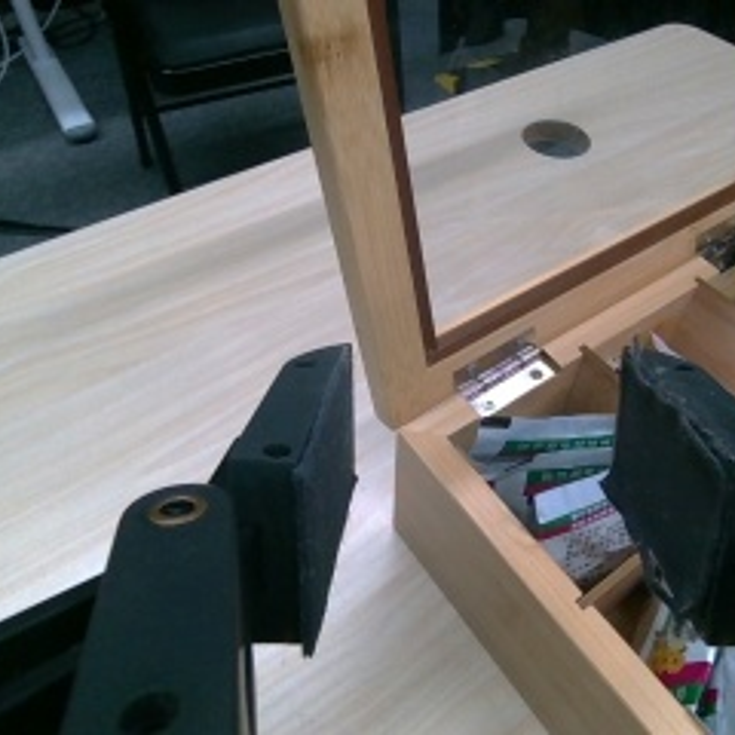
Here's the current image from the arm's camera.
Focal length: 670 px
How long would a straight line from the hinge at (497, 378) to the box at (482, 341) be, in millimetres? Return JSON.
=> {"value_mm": 16}
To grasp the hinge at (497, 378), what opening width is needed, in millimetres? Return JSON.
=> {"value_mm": 18}
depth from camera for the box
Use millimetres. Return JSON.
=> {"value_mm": 236}
